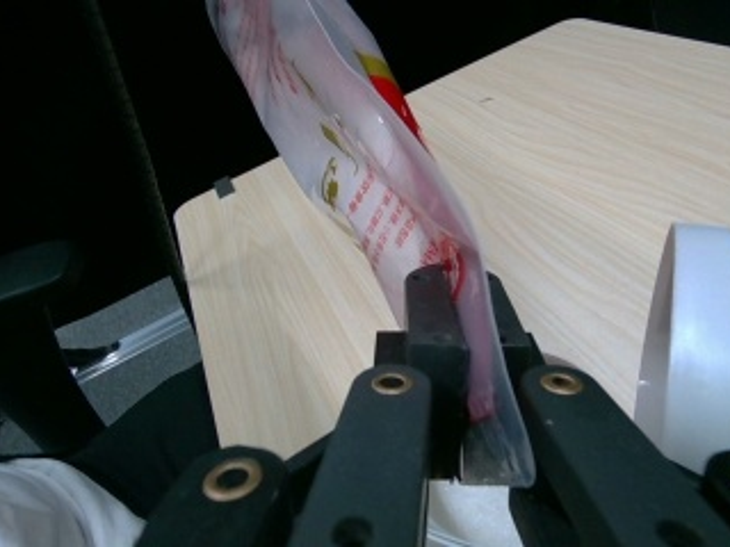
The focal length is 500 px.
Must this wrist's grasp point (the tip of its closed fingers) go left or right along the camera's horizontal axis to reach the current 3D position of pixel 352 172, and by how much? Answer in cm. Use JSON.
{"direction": "left", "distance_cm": 2.2}

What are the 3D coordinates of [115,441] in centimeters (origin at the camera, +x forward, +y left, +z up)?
(45.7, 22.0, -14.9)

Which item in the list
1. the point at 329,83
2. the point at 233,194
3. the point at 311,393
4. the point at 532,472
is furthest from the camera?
the point at 233,194

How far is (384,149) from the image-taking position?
0.12 meters

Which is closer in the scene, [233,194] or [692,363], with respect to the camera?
[692,363]

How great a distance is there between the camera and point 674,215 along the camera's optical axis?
1.114 ft

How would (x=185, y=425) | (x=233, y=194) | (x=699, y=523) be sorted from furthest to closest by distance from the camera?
(x=233, y=194) → (x=185, y=425) → (x=699, y=523)

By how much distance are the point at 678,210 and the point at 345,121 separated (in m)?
0.32

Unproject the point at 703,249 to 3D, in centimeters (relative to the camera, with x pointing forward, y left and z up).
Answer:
(9.3, -6.8, 0.5)

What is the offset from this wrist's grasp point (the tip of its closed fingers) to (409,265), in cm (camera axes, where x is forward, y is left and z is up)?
(2.9, 0.5, 0.9)

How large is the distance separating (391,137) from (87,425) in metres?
0.58

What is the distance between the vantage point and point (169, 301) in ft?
4.99

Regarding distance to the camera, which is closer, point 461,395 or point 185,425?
point 461,395

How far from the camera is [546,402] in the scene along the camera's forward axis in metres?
0.07

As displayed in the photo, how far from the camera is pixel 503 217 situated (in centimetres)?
40.0

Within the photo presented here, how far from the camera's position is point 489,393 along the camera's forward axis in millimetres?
76

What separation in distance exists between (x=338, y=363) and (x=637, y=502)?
0.30 metres

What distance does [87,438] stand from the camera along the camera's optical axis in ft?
1.87

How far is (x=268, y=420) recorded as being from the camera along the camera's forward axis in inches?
13.02

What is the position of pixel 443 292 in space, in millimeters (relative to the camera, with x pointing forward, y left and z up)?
(97, -16, -4)

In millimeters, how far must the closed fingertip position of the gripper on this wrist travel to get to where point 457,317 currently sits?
24

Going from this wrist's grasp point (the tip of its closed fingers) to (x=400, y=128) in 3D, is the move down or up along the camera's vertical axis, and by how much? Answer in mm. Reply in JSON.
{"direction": "up", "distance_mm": 37}

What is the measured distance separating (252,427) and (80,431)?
33.6 centimetres

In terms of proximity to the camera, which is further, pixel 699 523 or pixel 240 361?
pixel 240 361

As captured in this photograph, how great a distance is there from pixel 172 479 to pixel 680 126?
0.52 metres

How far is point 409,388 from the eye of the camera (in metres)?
0.07

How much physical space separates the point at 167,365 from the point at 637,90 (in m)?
1.24
